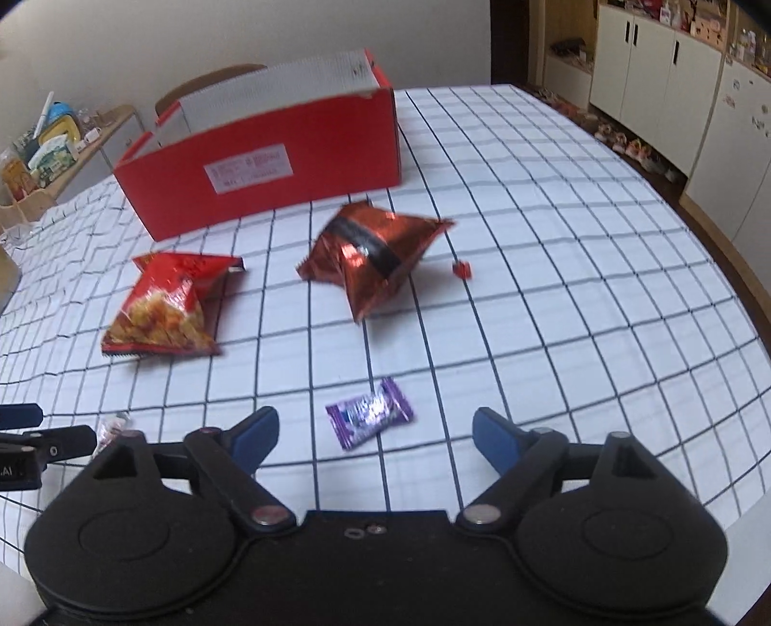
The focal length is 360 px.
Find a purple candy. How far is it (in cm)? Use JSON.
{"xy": [368, 411], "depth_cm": 20.0}
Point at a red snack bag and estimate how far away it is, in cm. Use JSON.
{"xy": [169, 304], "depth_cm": 21.5}
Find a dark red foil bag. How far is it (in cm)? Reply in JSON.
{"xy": [376, 250], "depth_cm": 21.3}
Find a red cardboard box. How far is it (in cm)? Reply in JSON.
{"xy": [270, 173], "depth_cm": 30.1}
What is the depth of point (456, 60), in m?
0.995
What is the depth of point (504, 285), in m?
0.249
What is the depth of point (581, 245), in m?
0.265
